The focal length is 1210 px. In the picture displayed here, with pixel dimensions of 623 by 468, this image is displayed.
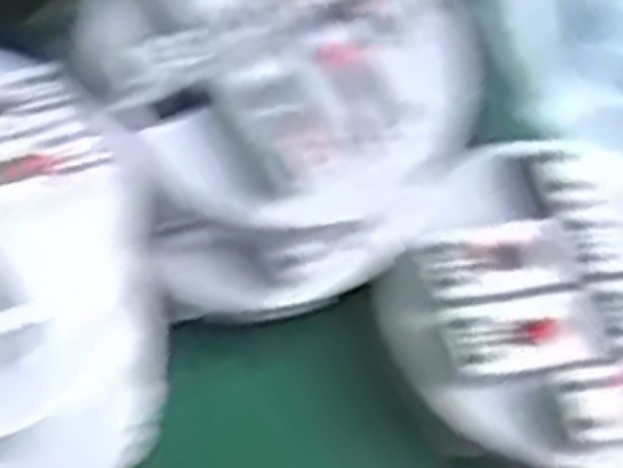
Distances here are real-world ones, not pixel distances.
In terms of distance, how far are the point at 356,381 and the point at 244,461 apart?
0.05 metres

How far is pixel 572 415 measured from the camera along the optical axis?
0.35 m

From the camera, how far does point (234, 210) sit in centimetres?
32.5

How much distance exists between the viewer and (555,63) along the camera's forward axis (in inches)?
16.05

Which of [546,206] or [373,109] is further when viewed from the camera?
[546,206]

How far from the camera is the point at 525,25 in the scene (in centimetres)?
41.1

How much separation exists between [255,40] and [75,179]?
0.228ft

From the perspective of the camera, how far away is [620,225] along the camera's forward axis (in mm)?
377

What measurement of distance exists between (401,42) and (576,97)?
0.08 meters

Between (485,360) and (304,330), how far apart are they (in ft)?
0.26

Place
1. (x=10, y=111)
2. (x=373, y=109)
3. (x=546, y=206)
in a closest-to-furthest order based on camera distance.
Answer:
(x=10, y=111) → (x=373, y=109) → (x=546, y=206)

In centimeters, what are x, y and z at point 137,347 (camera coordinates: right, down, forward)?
(-4.6, 3.0, 32.2)

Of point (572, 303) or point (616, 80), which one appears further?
point (616, 80)

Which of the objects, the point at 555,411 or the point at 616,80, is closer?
the point at 555,411

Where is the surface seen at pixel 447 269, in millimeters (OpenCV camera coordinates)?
(39, 10, 359)

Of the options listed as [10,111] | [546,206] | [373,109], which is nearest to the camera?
[10,111]

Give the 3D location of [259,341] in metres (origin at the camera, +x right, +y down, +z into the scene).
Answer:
(-0.018, 0.036, 0.413)

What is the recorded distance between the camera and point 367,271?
1.164 feet

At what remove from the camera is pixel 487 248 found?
0.37m

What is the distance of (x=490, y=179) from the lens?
0.38 metres

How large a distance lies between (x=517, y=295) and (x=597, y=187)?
4.7 cm

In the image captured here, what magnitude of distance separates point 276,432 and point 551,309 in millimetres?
106

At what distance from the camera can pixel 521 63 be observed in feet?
1.34
